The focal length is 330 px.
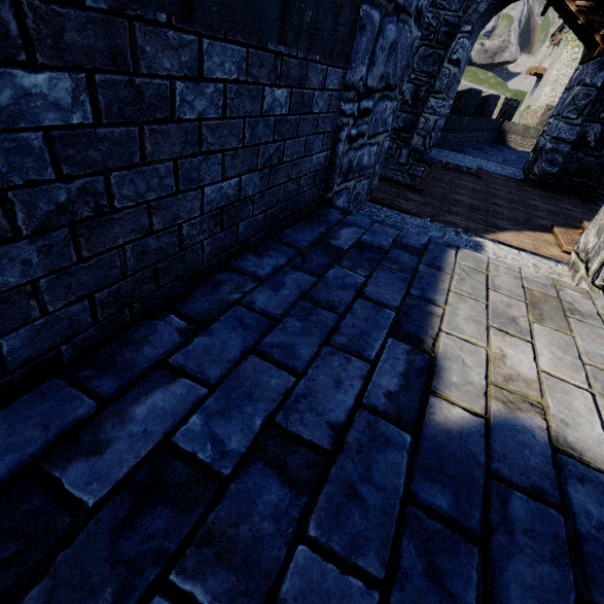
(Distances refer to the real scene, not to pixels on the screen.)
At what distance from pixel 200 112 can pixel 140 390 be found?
120 centimetres

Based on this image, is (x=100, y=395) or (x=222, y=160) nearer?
(x=100, y=395)

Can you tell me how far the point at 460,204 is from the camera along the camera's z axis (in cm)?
592

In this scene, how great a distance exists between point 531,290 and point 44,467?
3.09m

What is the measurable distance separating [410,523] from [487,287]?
6.29 feet

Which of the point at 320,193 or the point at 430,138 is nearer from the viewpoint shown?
the point at 320,193

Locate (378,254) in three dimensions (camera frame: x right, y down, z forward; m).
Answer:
(0.61, -0.38, 2.63)

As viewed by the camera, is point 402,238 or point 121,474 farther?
point 402,238

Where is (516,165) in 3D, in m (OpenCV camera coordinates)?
(7.73, -4.94, 11.72)

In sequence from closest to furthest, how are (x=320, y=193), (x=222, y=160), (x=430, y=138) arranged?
(x=222, y=160), (x=320, y=193), (x=430, y=138)

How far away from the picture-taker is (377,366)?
1.60 meters

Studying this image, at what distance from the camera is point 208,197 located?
5.63 ft

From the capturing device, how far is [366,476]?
3.76 ft

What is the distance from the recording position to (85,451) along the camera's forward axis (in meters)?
1.08

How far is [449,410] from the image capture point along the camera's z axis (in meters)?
1.45

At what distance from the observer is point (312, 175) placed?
281 cm

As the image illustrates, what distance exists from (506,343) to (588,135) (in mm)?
9476

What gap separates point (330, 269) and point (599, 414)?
161 centimetres

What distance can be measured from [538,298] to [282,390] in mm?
2217

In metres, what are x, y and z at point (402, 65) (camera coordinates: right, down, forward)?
(1.18, -2.77, 3.81)

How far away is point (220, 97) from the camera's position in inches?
59.7

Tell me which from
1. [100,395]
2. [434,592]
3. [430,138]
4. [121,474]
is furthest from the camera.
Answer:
[430,138]

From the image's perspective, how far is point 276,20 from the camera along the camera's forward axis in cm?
164
